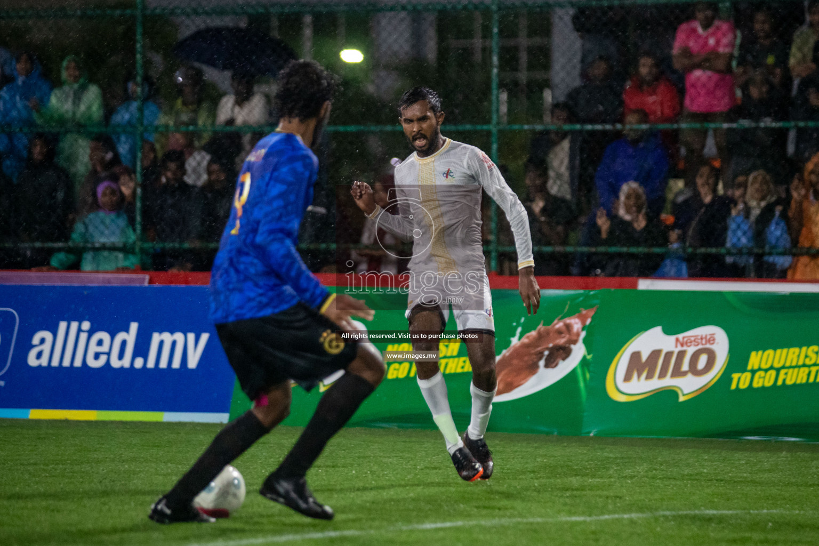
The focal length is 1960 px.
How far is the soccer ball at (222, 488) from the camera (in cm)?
897.7
